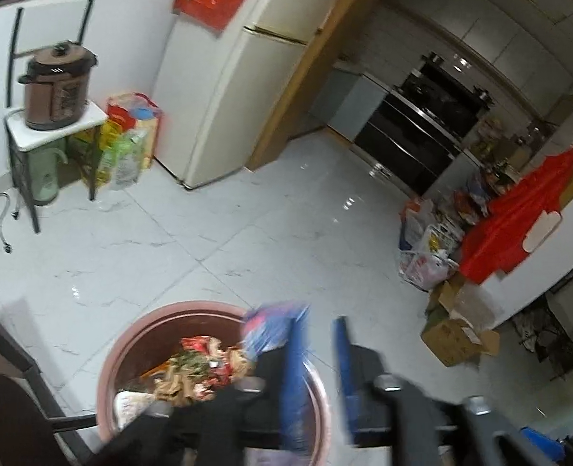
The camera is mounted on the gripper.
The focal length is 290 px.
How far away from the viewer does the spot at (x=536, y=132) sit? Roughly 81 in from the viewpoint.
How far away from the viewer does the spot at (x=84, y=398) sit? Roughly 25 in from the viewpoint.
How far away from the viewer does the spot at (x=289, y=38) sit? Roughly 45 in from the viewpoint.
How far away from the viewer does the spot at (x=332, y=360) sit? Roughly 46 in from the viewpoint.
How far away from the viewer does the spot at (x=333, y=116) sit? Roughly 112 in from the viewpoint.
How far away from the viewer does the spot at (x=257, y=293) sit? Roughly 49 in from the viewpoint.
